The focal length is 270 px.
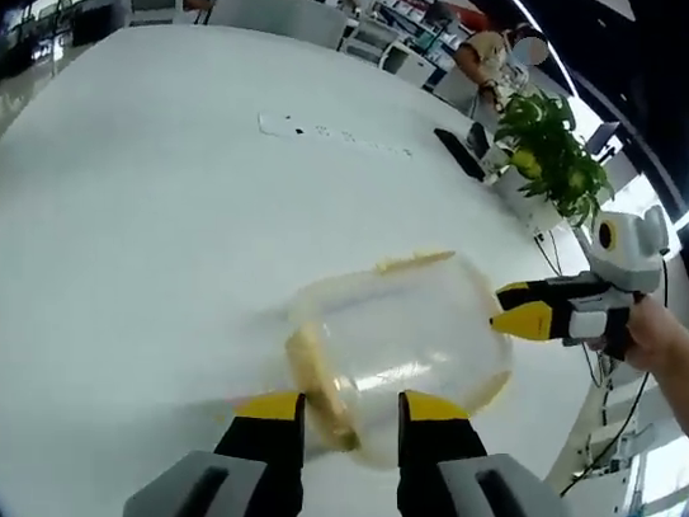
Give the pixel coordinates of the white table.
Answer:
(116, 210)

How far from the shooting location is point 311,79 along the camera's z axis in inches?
18.13

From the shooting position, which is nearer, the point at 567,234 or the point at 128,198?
the point at 128,198

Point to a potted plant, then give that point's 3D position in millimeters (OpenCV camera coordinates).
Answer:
(547, 146), at (456, -261, 440)

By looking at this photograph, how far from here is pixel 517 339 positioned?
323mm

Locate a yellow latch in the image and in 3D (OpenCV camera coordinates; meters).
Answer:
(319, 388), at (-0.012, 0.058, 0.110)

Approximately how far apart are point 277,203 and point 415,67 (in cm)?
328.5

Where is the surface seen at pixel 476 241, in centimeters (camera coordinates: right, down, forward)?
(21.4, -2.8, 39.9)

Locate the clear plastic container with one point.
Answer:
[401,343]

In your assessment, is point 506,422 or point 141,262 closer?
point 141,262

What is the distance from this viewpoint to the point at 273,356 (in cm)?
17.5

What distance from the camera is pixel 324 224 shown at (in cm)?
26.2

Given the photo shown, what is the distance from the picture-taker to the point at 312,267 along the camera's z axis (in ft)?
0.753

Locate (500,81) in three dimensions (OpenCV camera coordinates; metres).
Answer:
(0.757, -0.885, 0.945)

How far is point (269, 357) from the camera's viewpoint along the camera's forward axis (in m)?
0.173

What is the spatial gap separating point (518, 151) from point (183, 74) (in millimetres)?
663

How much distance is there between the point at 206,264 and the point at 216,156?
0.128 m

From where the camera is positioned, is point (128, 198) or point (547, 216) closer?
point (128, 198)

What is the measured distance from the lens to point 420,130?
56.6 cm

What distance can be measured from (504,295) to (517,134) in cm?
52.7

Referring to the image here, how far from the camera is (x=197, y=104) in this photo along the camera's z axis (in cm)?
27.4
